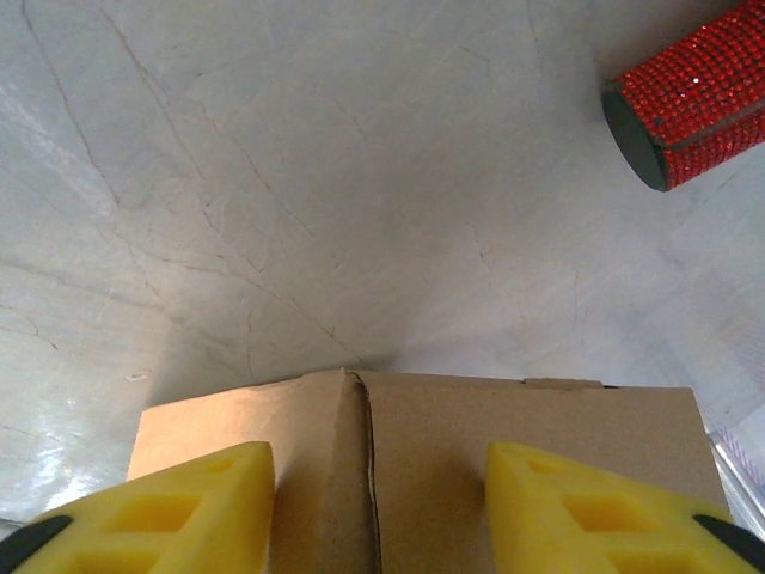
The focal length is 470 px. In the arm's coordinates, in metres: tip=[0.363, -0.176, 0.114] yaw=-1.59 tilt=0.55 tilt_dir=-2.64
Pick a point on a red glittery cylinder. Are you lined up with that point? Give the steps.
Red glittery cylinder: at (687, 108)
Spot straight below the gripper: (379, 466)
Offset right in the picture ≈ 0.107 m
Offset up in the picture ≈ 0.023 m
Picture right, in the arm's axes = (cos(yaw), sin(yaw)) = (cos(-1.59), sin(-1.59)) = (-0.019, -1.000)
Picture up, in the arm's axes = (-sin(yaw), cos(yaw)) = (1.000, -0.019)
Move = offset right × picture right + offset up × picture up = 0.107 × (-0.019, -1.000) + 0.023 × (1.000, -0.019) = (0.021, -0.107) m
New position = tip + move = (0.363, -0.176) + (0.021, -0.107) = (0.384, -0.283) m
Length of the move = √(0.021² + (-0.107)²) = 0.109 m
Lined up (within 0.02 m)? 0.109 ≥ 0.02, so no
